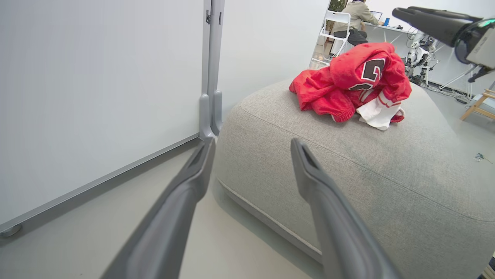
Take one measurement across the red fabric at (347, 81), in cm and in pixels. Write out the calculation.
Physical size ≈ 11.0 cm
Endpoints: (339, 56), (356, 107)
Size in the image = √((356 − 339)² + (107 − 56)²) = 54 px
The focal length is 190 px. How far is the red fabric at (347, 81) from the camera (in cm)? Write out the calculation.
Distance = focal length × physical size / size in the image = 190 × 11.0 / 54 = 38.7 cm
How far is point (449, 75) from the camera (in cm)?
287.3
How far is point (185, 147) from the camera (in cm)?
78.4
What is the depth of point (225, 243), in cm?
49.1
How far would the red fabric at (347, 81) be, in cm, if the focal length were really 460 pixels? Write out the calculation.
Distance = focal length × physical size / size in the image = 460 × 11.0 / 54 = 93.7 cm
